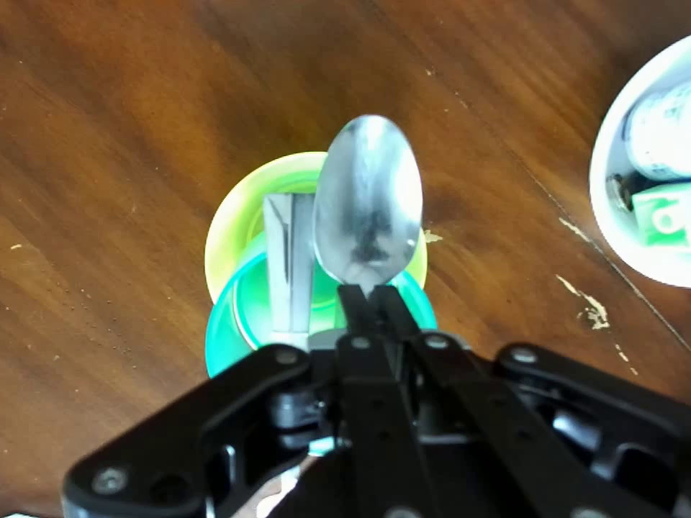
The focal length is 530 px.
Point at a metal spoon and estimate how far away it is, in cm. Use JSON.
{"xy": [368, 191], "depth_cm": 16.5}
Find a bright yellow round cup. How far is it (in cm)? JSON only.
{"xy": [288, 175], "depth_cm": 27.9}
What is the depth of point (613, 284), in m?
0.336
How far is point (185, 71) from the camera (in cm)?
31.0
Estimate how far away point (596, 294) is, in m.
0.337
